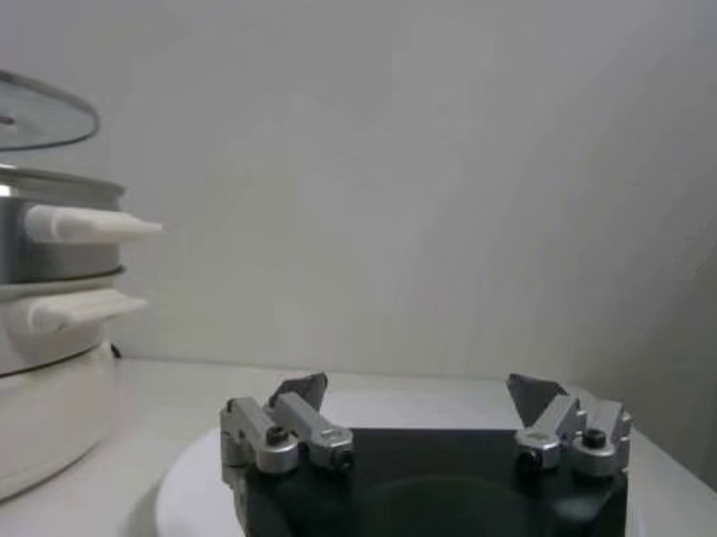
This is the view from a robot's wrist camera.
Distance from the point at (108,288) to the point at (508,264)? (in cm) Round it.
49 cm.
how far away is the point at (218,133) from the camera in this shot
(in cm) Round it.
67 cm.
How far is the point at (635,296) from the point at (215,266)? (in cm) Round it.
59 cm.
